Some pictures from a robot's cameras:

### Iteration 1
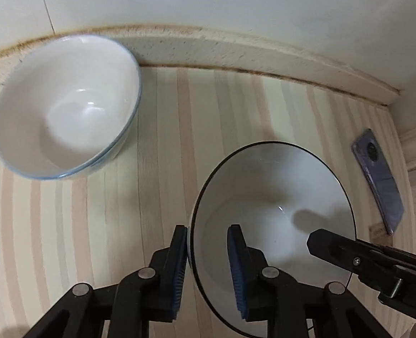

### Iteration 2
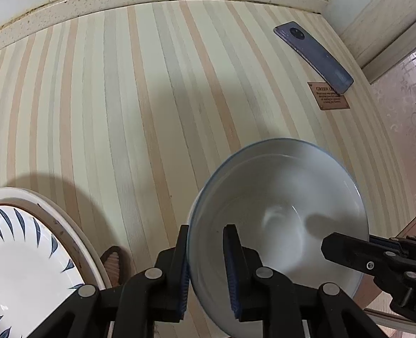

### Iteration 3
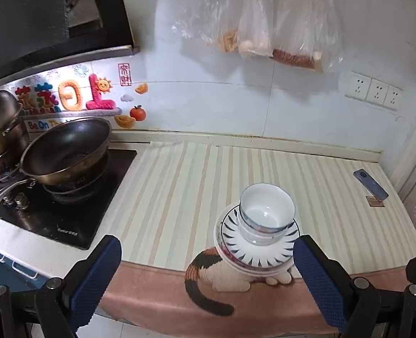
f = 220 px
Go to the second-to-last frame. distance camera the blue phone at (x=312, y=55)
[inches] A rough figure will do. Around 12 in.
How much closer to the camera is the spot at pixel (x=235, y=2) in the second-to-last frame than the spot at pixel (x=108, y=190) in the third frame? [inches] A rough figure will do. 11 in.
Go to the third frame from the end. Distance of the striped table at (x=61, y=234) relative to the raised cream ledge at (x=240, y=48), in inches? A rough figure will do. Around 10 in.
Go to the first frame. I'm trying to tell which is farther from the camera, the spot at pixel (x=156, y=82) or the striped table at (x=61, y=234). The spot at pixel (x=156, y=82).
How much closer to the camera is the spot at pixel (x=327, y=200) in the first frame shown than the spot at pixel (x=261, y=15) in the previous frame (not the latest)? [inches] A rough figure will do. 7 in.
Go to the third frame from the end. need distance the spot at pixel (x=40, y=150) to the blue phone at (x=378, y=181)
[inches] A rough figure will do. Around 17 in.
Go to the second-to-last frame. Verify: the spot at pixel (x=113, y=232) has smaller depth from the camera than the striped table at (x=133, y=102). Yes.
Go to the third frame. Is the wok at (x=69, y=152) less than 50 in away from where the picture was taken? Yes.
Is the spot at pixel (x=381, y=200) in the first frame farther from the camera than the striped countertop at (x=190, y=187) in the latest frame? No.
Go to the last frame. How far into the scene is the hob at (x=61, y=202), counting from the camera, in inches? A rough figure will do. Around 21 in.
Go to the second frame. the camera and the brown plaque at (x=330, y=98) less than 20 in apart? Yes.
